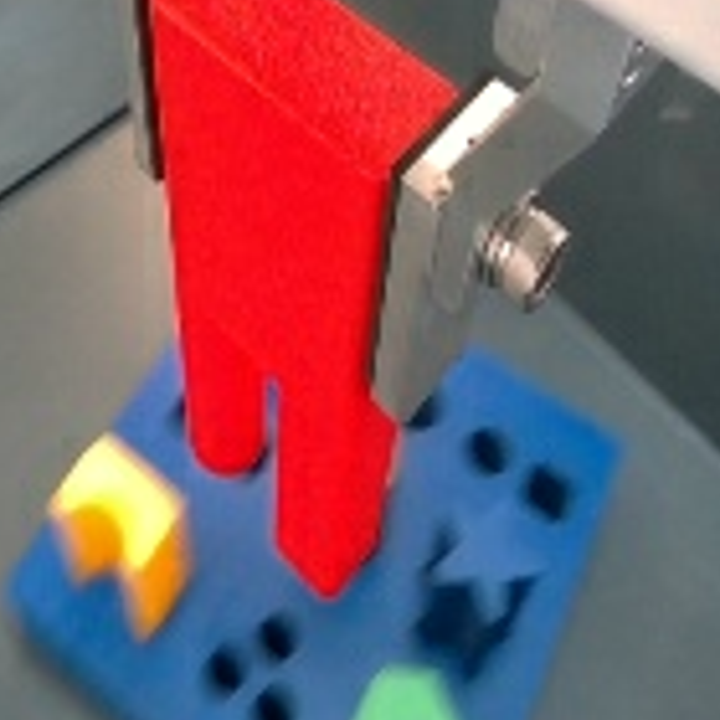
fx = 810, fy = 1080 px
- Tell me the distance from the camera to the point at (573, 537).
- About 409 mm.
- Work out which of the point at (671, 259) and the yellow peg near (115, 516) is closer to the camera.
- The yellow peg near (115, 516).
- What's the camera depth reading for the point at (450, 7)?
- About 538 mm.
- Camera distance of the point at (100, 594)?
- About 368 mm.
- Which sits further from the lens, the point at (234, 527) or the point at (151, 223)?
- The point at (151, 223).
